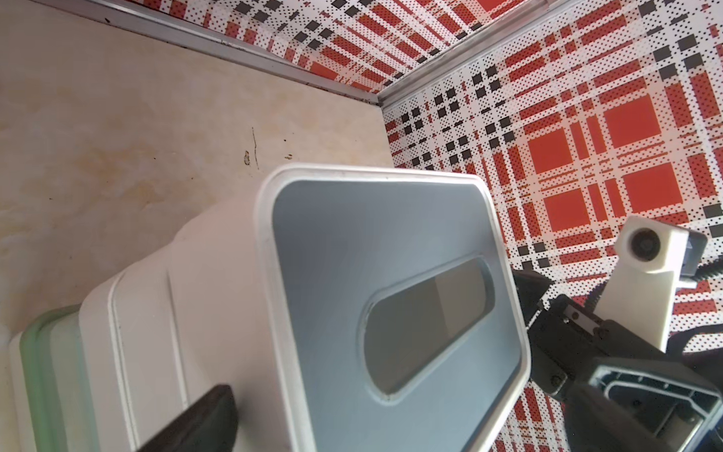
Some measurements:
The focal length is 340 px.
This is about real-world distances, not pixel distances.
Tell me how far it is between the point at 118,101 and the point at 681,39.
81.6 centimetres

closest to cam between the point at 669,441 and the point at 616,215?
the point at 669,441

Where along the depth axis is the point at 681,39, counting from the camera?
48.3 centimetres

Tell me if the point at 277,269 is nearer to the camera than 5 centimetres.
no

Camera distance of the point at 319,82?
70.4 centimetres

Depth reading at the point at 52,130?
38.1 centimetres

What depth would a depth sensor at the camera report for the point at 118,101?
42.9 centimetres

